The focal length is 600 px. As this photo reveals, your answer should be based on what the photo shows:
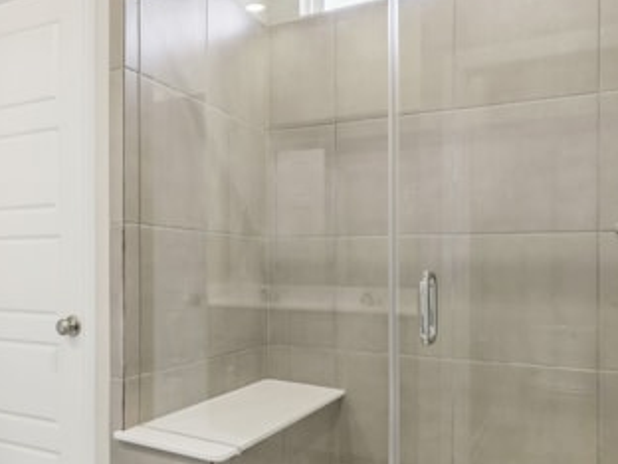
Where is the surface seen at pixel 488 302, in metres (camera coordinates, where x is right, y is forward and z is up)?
(0.59, 2.10, -0.24)

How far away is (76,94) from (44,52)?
0.22 m

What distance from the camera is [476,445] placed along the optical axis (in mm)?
2091

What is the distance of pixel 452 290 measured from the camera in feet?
6.77

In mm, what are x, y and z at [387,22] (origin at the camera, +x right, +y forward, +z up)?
(239, 2046, 673)

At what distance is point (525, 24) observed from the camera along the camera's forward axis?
6.92ft

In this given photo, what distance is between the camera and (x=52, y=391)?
195 cm

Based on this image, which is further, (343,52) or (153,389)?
(343,52)

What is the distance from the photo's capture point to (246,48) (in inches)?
88.7

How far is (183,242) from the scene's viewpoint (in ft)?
6.54

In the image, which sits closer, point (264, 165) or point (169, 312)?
point (169, 312)

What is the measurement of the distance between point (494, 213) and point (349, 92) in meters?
0.66

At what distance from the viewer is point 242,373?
7.24ft

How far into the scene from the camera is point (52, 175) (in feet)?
6.53

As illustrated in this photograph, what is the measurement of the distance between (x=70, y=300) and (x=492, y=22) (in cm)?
169

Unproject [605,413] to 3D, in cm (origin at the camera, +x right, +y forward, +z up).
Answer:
(92, 199, -58)

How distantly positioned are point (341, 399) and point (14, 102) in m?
1.61

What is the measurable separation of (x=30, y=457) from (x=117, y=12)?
1538mm

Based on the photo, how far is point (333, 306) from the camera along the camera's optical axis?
2264 mm

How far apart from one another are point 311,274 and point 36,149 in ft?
3.64

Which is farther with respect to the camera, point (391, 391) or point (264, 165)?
point (264, 165)
